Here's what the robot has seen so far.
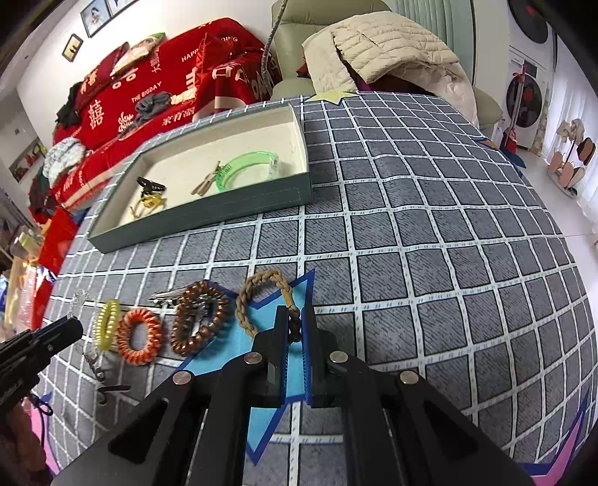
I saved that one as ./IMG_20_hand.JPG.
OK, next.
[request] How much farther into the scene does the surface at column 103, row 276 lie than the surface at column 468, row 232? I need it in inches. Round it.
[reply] The surface at column 103, row 276 is more remote from the camera than the surface at column 468, row 232 by 2 inches.
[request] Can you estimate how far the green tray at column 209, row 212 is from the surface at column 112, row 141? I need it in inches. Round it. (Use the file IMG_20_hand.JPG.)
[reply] Straight-line distance, the surface at column 112, row 141 to the green tray at column 209, row 212: 70 inches.
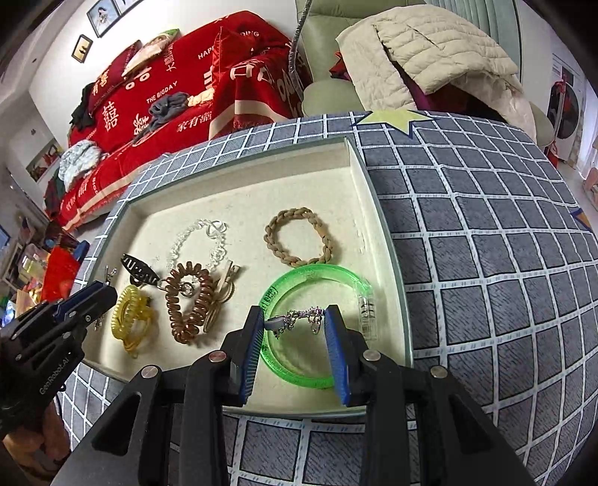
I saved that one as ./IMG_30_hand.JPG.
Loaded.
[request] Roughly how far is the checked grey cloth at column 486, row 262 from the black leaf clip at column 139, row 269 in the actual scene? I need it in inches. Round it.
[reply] Measured point to point, the checked grey cloth at column 486, row 262 and the black leaf clip at column 139, row 269 are 12 inches apart.
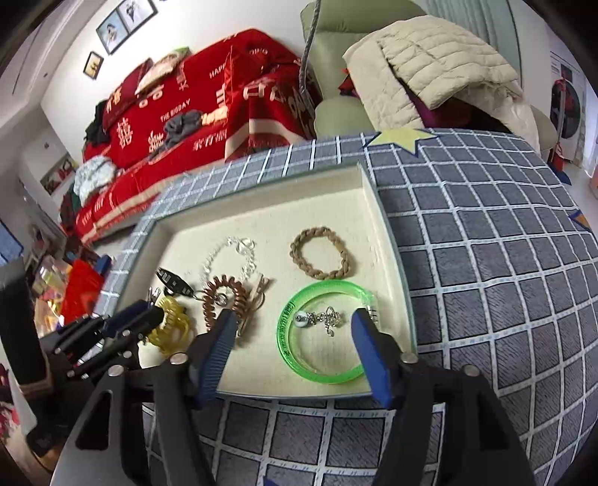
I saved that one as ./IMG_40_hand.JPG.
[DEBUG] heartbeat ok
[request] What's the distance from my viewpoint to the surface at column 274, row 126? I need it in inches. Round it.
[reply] The surface at column 274, row 126 sits 30 inches from the camera.
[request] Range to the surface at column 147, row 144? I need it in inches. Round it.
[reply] The distance from the camera to the surface at column 147, row 144 is 56 inches.
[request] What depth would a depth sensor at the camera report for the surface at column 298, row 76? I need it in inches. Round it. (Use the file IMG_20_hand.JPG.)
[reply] Seen from the camera, the surface at column 298, row 76 lies at a depth of 31 inches.
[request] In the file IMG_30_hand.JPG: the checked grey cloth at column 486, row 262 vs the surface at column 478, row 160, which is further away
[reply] Measured from the camera, the farther of the checked grey cloth at column 486, row 262 and the surface at column 478, row 160 is the surface at column 478, row 160.
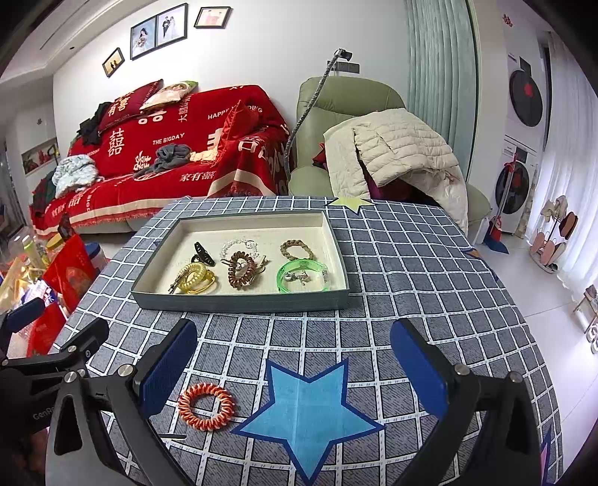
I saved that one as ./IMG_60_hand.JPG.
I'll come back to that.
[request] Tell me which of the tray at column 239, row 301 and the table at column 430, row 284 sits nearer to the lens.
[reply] Between the table at column 430, row 284 and the tray at column 239, row 301, the nearer to the camera turns out to be the tray.
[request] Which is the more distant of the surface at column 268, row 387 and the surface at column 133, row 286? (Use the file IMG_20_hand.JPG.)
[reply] Of the surface at column 268, row 387 and the surface at column 133, row 286, the more distant from the viewpoint is the surface at column 133, row 286.
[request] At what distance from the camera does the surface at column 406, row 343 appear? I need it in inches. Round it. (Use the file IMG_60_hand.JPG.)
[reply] The picture puts the surface at column 406, row 343 at a depth of 3 inches.
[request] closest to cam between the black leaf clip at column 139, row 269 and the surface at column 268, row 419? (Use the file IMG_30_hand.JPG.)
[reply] Of the two, the black leaf clip at column 139, row 269 and the surface at column 268, row 419, the one nearest the camera is the surface at column 268, row 419.
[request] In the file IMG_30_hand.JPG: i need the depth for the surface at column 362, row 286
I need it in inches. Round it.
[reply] The picture puts the surface at column 362, row 286 at a depth of 5 inches.
